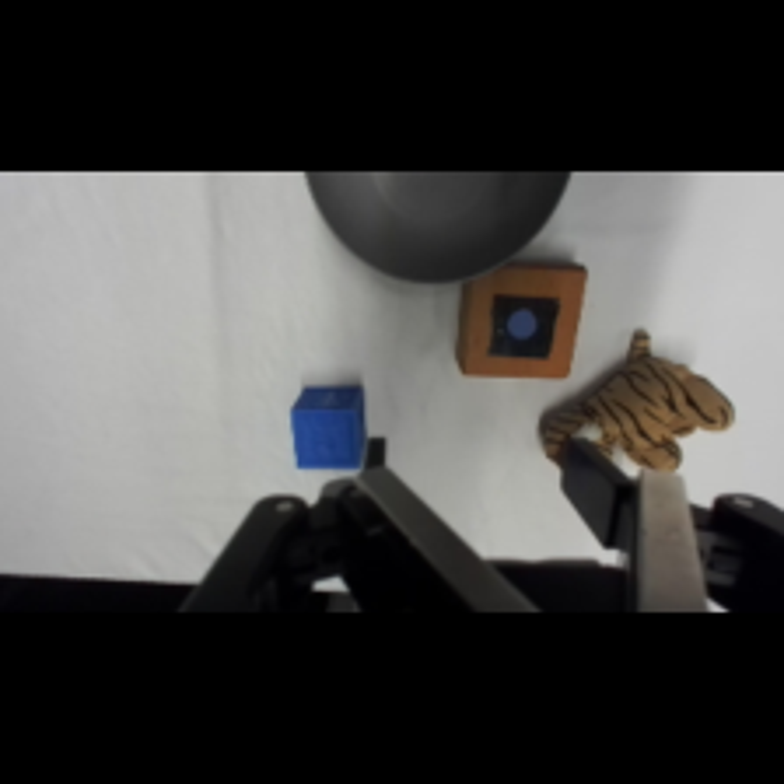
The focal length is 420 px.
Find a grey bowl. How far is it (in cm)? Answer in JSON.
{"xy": [421, 225], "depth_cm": 34.4}
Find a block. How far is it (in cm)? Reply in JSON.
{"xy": [519, 320], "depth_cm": 33.7}
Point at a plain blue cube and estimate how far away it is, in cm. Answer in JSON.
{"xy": [327, 421], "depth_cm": 36.1}
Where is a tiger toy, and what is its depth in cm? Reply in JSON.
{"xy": [649, 404], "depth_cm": 33.8}
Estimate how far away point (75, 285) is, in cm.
37.4
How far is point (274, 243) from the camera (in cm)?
35.7
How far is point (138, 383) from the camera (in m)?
0.405
